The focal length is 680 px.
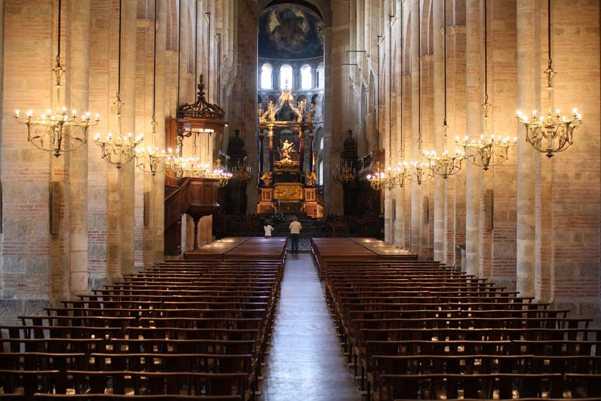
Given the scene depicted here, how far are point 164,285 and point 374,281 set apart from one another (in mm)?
4336

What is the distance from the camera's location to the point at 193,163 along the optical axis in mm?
23111

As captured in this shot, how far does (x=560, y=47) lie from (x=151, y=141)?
12159 millimetres

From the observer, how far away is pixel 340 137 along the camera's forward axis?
49311mm

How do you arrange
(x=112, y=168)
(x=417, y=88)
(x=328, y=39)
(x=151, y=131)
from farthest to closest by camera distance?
(x=328, y=39) > (x=417, y=88) > (x=151, y=131) > (x=112, y=168)

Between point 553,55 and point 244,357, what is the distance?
9377 millimetres

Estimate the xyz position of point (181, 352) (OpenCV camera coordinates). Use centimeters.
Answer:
(-135, 172, 766)

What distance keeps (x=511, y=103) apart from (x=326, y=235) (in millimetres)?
25371

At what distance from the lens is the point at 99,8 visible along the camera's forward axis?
16397mm

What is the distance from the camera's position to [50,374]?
633 centimetres

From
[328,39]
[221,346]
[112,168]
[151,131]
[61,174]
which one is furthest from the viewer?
[328,39]

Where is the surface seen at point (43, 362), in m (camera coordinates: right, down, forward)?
(-2.81, 1.76, 7.39)

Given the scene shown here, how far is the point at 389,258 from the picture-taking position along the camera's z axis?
22447 mm

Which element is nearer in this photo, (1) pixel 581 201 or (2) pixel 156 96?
(1) pixel 581 201

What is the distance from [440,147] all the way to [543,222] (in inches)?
330

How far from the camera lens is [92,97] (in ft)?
54.1

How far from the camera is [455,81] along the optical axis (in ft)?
68.3

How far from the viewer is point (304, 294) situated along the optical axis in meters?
19.3

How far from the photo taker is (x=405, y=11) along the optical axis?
93.9ft

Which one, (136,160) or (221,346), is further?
(136,160)

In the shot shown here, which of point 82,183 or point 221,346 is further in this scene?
point 82,183

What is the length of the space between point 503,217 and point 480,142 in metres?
2.35

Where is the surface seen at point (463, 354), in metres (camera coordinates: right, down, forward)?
(1.98, 1.86, 8.21)
